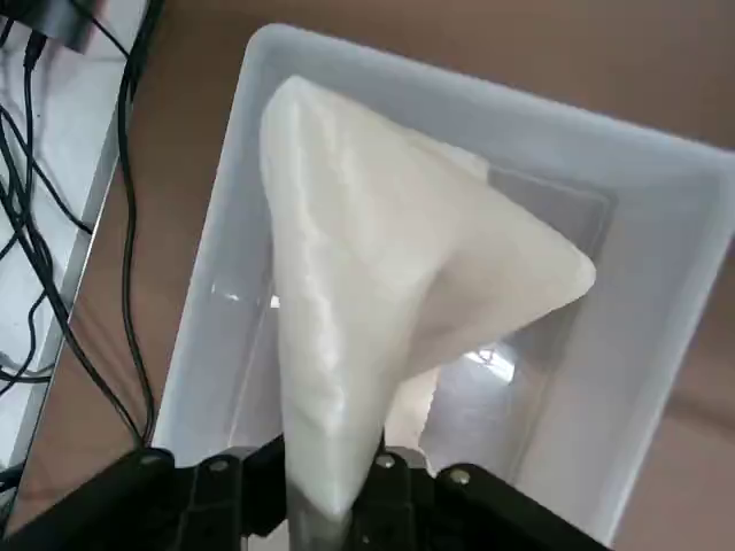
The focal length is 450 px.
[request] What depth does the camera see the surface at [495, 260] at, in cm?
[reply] 15.8 centimeters
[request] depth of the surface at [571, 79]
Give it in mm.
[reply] 296 millimeters
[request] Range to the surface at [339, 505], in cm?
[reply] 10.8 centimeters
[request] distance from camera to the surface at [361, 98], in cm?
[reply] 26.2 centimeters
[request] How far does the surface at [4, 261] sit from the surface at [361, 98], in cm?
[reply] 29.5 centimeters
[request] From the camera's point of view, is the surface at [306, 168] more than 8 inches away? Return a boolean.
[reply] False
